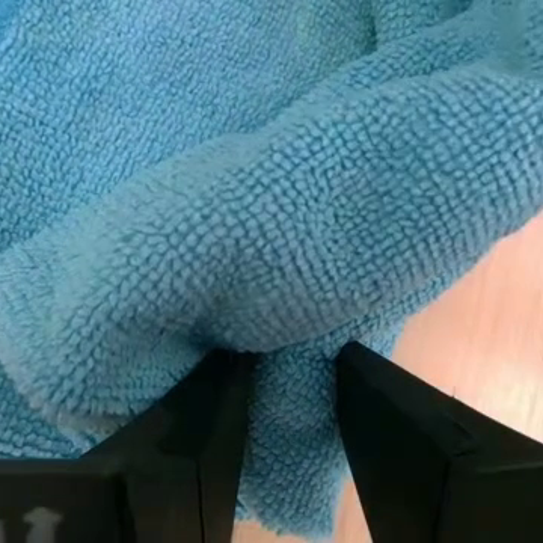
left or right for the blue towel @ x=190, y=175 left
